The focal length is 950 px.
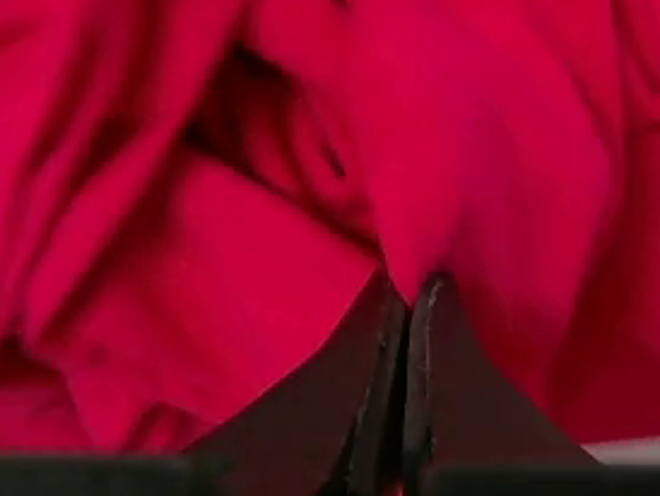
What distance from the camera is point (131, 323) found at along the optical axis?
0.181 metres

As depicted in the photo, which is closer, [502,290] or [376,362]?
[376,362]

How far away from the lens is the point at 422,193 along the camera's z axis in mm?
156

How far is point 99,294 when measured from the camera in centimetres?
18.3

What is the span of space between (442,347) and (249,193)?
83mm

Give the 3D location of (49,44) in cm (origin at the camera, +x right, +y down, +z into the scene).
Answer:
(-5.0, -3.7, 17.4)

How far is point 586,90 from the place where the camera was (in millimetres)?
174

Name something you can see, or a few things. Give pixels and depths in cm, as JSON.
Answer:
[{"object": "red t-shirt", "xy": [119, 80], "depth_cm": 17.6}]

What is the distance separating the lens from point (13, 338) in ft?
0.635

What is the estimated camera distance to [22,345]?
0.198m

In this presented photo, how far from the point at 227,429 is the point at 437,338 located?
0.032 m

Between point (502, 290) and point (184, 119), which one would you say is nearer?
point (502, 290)

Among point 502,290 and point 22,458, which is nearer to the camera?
point 22,458

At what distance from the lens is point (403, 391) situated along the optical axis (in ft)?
0.330

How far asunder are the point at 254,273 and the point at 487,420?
0.315 feet

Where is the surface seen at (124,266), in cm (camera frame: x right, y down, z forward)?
(-3.8, 0.3, 18.4)

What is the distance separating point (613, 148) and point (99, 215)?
9.5cm

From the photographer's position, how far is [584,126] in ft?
0.549
